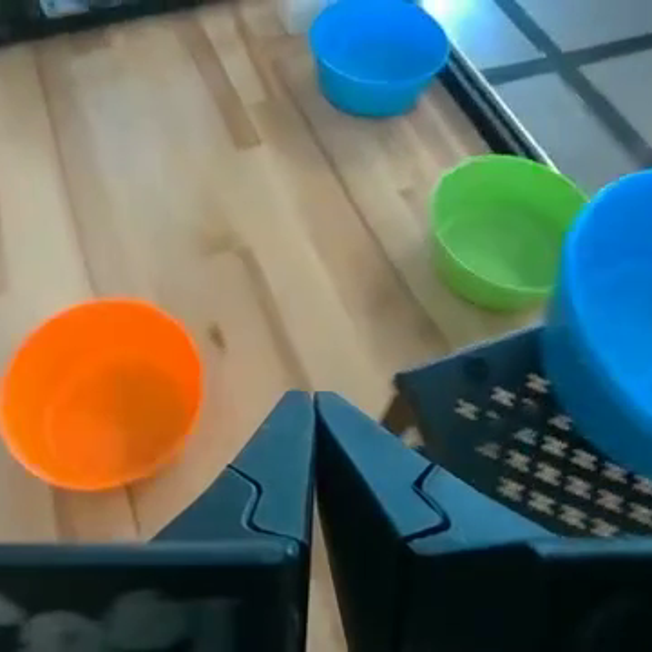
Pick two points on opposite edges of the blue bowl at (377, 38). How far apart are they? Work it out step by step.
Real span ≈ 11.3 cm
Edges: (316, 58), (446, 58)
Span in the image = 446 − 316 = 130 px
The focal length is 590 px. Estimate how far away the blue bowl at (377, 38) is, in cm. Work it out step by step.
Distance = focal length × real span ÷ span in the image = 590 × 11.3 ÷ 130 = 51.3 cm
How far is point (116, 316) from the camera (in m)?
0.374
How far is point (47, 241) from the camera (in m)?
0.448
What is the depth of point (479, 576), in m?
0.044
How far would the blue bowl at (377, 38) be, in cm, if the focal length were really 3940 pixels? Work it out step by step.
Distance = focal length × real span ÷ span in the image = 3940 × 11.3 ÷ 130 = 342.5 cm
